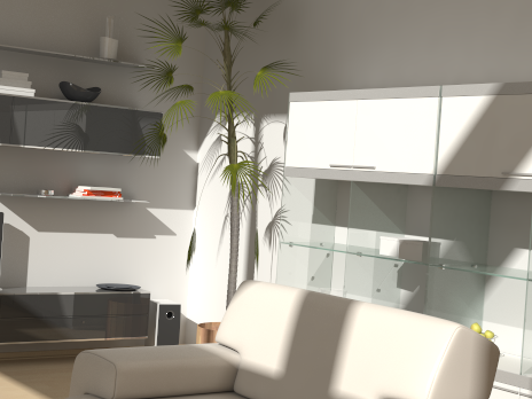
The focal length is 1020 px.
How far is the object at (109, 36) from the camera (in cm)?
669.2
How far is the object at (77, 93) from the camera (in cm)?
654.1
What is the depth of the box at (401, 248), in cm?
523.0
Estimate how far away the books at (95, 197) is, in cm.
666.4
